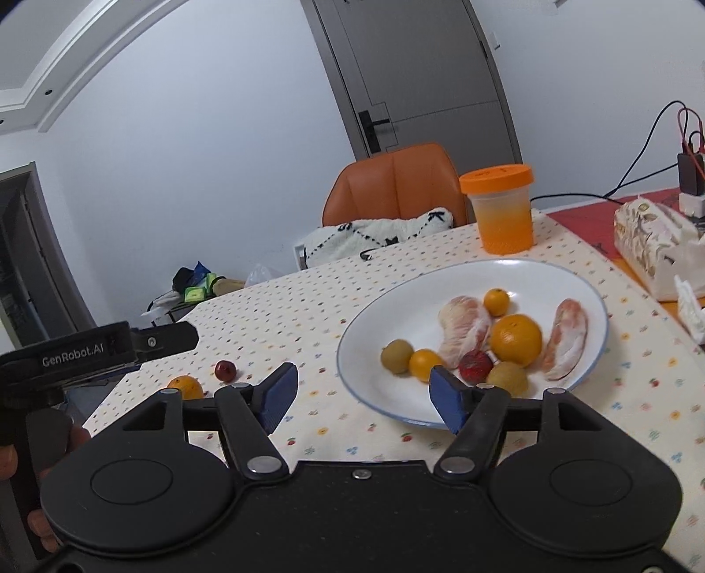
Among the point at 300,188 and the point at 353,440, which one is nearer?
the point at 353,440

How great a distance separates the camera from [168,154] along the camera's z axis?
165.1cm

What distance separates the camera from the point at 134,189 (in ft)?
5.710

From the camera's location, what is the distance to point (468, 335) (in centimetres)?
24.1

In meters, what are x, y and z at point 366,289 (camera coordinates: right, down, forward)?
(0.006, -0.003, 0.441)

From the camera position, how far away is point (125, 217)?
5.986 ft

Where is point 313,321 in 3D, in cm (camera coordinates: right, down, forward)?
(-6.1, 3.6, 40.3)

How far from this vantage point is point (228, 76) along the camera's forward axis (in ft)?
4.786

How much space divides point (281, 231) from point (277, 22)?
1.246 metres

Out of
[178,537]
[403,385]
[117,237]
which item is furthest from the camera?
[117,237]

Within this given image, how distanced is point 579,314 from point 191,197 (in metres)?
2.058

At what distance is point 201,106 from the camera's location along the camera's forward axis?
5.027ft

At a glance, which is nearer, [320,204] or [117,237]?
[320,204]

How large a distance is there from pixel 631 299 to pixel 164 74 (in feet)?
7.639

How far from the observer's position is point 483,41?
1285 millimetres

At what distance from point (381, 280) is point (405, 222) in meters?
0.497

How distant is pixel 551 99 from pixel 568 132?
158mm

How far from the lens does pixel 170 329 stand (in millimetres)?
164

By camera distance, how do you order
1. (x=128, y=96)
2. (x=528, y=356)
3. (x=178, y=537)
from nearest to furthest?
(x=178, y=537), (x=528, y=356), (x=128, y=96)

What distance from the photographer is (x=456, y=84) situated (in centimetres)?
142.1

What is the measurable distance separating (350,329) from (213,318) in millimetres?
367

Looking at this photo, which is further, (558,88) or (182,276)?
(182,276)

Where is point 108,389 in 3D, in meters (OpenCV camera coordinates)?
(-2.194, 0.845, 2.133)
